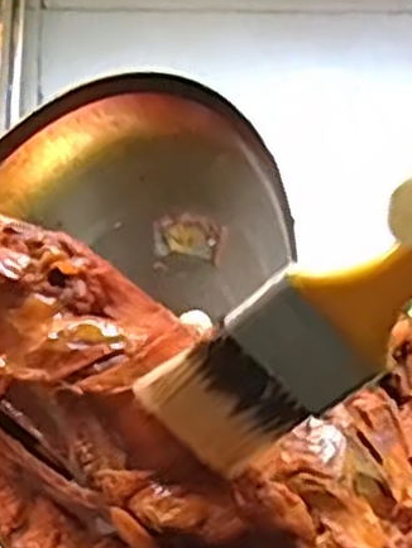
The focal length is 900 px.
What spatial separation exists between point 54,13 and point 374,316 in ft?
4.791

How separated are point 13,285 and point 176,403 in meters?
0.073

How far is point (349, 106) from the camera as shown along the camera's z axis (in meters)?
1.609

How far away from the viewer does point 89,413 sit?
29.6cm

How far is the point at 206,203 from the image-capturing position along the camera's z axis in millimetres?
1015

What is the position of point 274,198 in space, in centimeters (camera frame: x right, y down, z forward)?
(8.2, -8.9, 116.6)

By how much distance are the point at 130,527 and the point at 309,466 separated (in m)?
0.330

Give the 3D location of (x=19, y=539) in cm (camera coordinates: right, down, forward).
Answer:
(-6.3, 9.1, 29.4)

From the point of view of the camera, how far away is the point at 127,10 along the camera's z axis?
65.36 inches

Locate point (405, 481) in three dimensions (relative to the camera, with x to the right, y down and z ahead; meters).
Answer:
(0.135, 0.142, 0.620)

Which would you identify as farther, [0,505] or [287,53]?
[287,53]

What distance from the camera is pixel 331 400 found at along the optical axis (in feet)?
0.918

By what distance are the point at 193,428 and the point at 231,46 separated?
1397 millimetres

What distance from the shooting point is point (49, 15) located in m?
1.615

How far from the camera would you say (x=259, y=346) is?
0.908ft

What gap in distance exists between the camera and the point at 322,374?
277mm

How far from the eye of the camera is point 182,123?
978 mm

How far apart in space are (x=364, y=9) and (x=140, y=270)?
3.058ft

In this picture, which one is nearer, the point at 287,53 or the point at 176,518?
the point at 176,518

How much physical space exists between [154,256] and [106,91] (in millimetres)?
172
